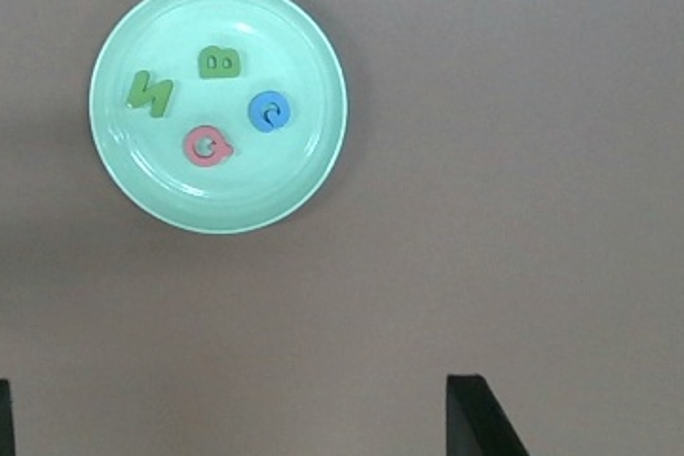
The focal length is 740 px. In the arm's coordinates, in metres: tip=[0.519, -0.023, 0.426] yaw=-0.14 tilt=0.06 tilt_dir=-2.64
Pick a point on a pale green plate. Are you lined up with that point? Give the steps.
Pale green plate: pixel (303, 187)
Where the gripper would land: (283, 118)
Error right in the picture ≈ 0.015 m
Error up in the picture ≈ -0.052 m
Picture right, in the arm's axes = (cos(yaw), sin(yaw)) = (cos(-0.14), sin(-0.14)) = (0.990, -0.140)
Picture up, in the arm's axes = (-sin(yaw), cos(yaw)) = (0.140, 0.990)
Move = error right × picture right + error up × picture up = 0.015 × (0.990, -0.140) + (-0.052) × (0.140, 0.990) = (0.008, -0.054) m
Target = tip + move = (0.519, -0.023) + (0.008, -0.054) = (0.527, -0.077) m
Distance to move = √(0.008² + (-0.054)²) = 0.055 m
Lined up (within 0.02 m)? 0.055 ≥ 0.02, so no
